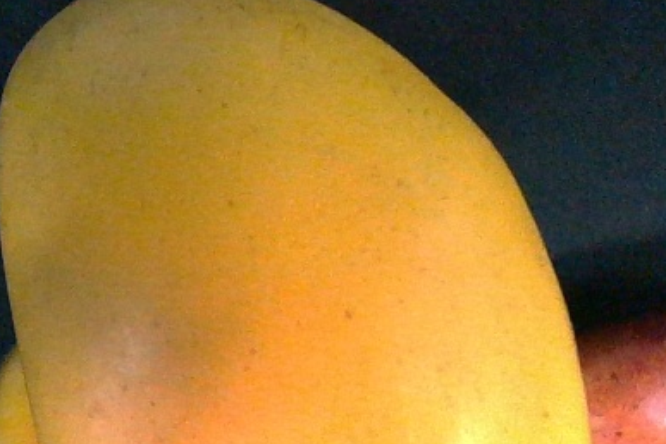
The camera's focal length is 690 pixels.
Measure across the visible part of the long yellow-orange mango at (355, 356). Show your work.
True size ≈ 5.7 cm
Opposite edges: (34, 417), (567, 317)
Apparent size = √((567 - 34)² + (417 - 317)²) = 542 px
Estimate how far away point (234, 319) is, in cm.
6.2
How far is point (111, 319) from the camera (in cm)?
6.5
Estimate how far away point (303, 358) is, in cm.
6.2
